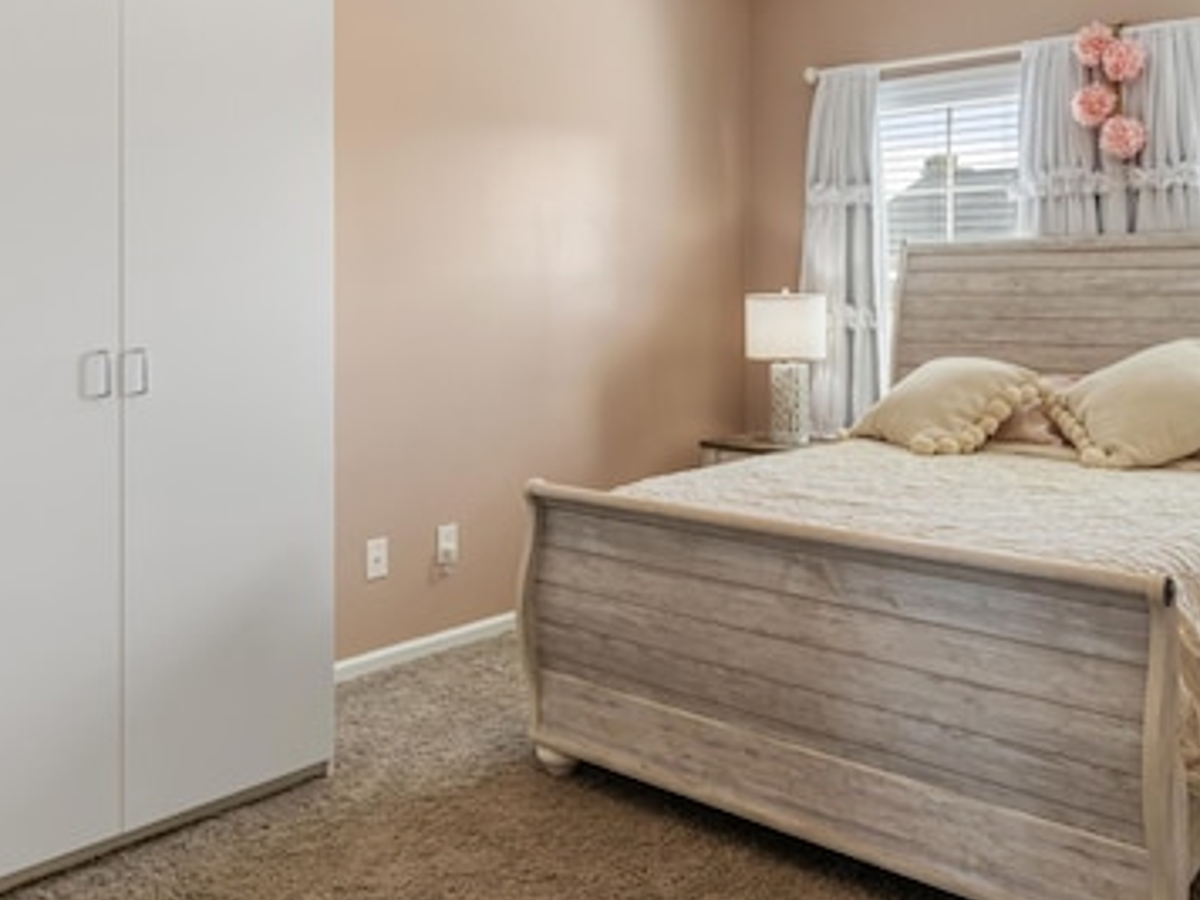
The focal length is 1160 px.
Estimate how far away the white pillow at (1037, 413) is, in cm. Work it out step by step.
Opposite edges: (993, 438), (1068, 438)
Real size ≈ 24.6 cm
Size in the image = 1068 - 993 = 75 px
Depth = focal length · real size / size in the image = 1160 · 24.6 / 75 = 380.5 cm
